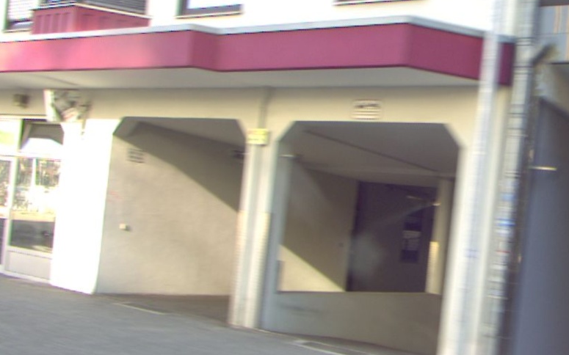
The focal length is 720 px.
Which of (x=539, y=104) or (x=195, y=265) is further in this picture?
(x=195, y=265)

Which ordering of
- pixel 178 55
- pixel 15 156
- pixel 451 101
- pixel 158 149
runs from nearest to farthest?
pixel 451 101 → pixel 178 55 → pixel 158 149 → pixel 15 156

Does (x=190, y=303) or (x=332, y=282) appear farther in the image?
(x=332, y=282)

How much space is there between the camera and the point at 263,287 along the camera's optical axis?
413 inches

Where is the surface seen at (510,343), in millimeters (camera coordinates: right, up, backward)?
(2528, -1792, -7779)

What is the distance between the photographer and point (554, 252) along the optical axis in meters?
8.75

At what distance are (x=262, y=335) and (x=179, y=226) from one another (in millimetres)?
4623

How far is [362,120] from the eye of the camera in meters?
9.60

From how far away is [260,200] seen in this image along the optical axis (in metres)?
10.7

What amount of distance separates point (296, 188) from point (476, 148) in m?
8.62

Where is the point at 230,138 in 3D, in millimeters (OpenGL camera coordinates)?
(-919, 651, -13929)

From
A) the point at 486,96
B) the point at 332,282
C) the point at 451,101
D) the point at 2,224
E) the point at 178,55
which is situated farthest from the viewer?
the point at 332,282

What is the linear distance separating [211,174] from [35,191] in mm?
3076

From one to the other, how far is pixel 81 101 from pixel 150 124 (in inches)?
49.0

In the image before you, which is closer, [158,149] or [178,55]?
[178,55]

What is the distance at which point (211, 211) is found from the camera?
586 inches

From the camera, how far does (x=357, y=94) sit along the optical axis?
9.74 m

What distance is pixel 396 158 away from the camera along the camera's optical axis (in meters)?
12.9

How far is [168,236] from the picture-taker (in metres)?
14.2

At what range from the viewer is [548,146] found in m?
8.36

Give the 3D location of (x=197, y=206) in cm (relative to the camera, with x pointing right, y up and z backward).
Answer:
(-159, -56, -1460)

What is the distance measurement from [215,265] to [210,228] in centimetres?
74

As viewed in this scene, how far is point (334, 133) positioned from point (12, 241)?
8.30 meters
